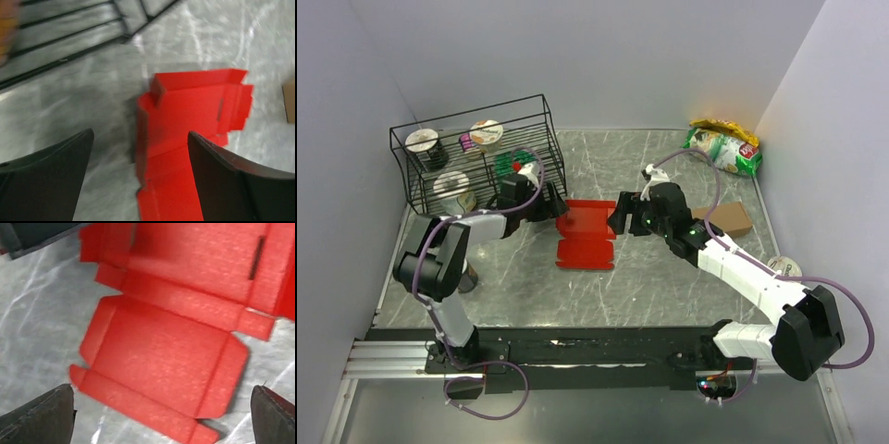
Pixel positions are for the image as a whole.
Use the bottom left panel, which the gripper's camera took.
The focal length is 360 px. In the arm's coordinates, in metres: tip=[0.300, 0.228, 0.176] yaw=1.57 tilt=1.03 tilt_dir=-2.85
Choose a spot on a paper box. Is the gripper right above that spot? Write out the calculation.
Paper box: at (186, 296)
Where the gripper would land: (257, 388)
Offset right in the image ≈ -0.061 m
Offset up in the image ≈ 0.082 m
Image right, in the arm's axes = (cos(yaw), sin(yaw)) = (cos(1.57), sin(1.57)) = (0.001, 1.000)
Image up, in the arm's axes = (-sin(yaw), cos(yaw)) = (-1.000, 0.001)
Move = offset right × image right + offset up × image up = -0.061 × (0.001, 1.000) + 0.082 × (-1.000, 0.001) = (-0.082, -0.061) m
Target = tip + move = (0.300, 0.228) + (-0.082, -0.061) = (0.218, 0.167) m
Length of the move = √((-0.082)² + (-0.061)²) = 0.102 m
Lined up (within 0.02 m)? 0.102 ≥ 0.02, so no
